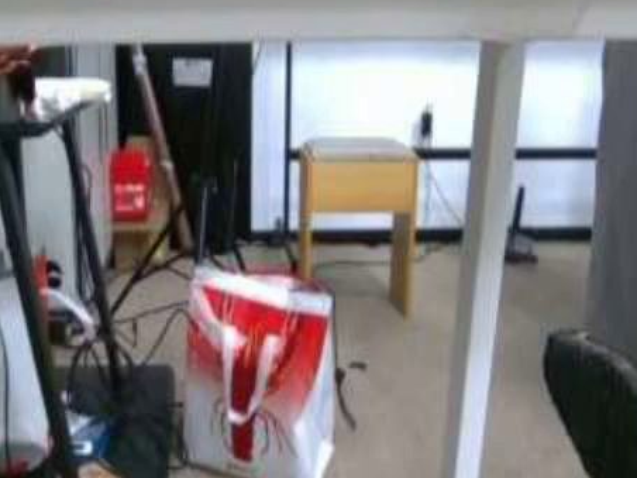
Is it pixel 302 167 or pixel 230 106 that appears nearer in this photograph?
pixel 302 167

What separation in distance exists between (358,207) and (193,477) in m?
1.002

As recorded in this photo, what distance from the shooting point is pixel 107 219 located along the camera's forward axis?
2393 mm

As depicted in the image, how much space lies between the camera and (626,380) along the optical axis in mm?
107

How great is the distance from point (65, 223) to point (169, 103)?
1.085m

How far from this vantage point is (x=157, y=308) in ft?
7.037

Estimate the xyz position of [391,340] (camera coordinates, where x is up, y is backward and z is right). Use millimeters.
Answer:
(-229, -2094, 209)

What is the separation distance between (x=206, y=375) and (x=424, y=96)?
6.265 ft

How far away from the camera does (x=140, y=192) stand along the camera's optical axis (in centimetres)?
246.3

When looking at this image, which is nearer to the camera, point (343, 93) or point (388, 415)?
point (388, 415)

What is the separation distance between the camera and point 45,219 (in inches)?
65.23

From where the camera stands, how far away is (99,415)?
53.24 inches

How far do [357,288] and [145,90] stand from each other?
3.261 feet

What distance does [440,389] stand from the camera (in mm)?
1826

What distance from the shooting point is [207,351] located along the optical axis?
4.416 ft

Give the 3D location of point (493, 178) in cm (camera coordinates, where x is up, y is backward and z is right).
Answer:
(4.6, -77.4, 18.2)

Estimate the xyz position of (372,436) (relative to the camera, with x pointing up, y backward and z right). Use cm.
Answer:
(-33.8, -158.6, 12.1)

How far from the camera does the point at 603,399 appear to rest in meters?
0.111

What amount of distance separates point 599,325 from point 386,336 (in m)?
0.564

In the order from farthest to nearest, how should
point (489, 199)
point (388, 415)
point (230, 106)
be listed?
point (230, 106) > point (388, 415) > point (489, 199)

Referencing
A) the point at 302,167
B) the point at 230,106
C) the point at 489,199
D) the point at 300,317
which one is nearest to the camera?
the point at 489,199

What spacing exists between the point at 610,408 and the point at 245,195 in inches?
109.38

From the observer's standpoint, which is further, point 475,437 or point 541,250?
point 541,250
